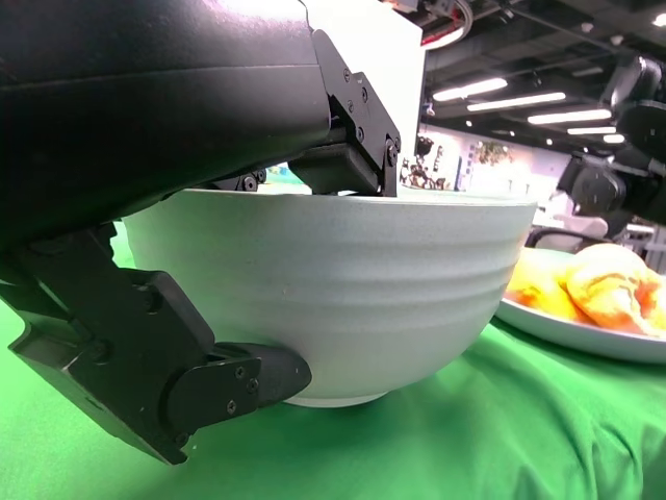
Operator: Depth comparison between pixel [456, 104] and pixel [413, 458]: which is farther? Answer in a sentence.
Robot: Of pixel [456, 104] and pixel [413, 458], the one with the larger depth is pixel [456, 104].
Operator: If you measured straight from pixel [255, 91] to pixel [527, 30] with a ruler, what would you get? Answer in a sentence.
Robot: Going straight from pixel [255, 91] to pixel [527, 30] covers 17.7 ft.
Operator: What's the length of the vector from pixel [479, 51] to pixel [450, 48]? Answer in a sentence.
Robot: From pixel [479, 51] to pixel [450, 48] it is 1.4 ft.
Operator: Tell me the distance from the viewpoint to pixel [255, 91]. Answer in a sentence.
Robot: The estimated depth of pixel [255, 91] from the camera is 0.2 ft.
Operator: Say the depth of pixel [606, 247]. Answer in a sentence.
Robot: In this image, the depth of pixel [606, 247] is roughly 1.2 ft.
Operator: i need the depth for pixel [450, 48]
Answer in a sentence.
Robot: The depth at pixel [450, 48] is 17.2 ft.
